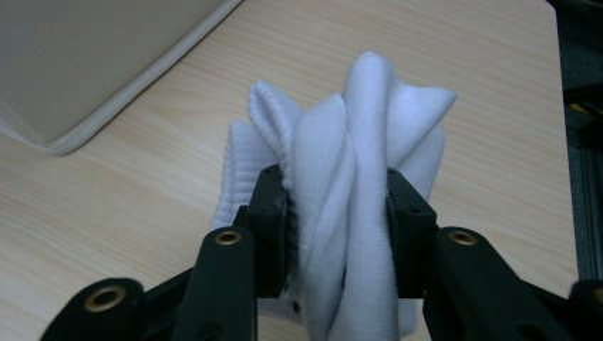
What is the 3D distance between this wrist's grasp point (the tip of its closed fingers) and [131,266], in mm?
124

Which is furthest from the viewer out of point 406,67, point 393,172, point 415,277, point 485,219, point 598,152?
point 598,152

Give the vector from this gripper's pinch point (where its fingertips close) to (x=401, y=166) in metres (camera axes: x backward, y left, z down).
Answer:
(-0.011, -0.031, -0.008)

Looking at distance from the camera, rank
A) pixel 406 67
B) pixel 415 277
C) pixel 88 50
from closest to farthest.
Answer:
pixel 415 277
pixel 88 50
pixel 406 67

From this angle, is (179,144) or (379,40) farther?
(379,40)

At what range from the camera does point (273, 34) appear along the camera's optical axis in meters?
0.278

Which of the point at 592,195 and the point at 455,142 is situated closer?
the point at 455,142

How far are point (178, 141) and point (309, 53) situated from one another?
0.137m

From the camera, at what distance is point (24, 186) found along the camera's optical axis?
182 mm

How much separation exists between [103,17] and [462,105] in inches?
10.52

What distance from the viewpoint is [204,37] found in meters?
0.265

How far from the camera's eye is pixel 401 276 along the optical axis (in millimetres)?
77

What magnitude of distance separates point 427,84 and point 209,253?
25.9cm

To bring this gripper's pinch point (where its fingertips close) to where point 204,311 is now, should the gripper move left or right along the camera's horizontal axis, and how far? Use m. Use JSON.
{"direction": "left", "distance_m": 0.025}

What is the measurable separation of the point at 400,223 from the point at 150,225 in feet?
0.506

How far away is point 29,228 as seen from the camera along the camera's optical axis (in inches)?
6.70

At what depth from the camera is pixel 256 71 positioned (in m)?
0.252

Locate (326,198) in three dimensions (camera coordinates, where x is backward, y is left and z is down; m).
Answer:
(-0.084, -0.007, 0.008)

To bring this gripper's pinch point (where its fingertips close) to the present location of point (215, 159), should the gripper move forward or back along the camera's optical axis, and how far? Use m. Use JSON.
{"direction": "forward", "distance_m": 0.094}

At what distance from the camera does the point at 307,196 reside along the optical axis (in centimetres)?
8.6

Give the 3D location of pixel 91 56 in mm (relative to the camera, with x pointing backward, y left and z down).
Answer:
(-182, 124, -68)

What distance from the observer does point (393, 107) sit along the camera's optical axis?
4.62 inches

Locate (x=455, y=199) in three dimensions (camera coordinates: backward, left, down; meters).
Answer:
(-0.213, -0.107, 0.020)

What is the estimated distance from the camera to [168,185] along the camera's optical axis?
7.60 inches

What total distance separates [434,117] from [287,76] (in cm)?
16.0

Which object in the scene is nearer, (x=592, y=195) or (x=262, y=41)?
(x=262, y=41)

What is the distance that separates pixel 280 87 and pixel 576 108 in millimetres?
1540
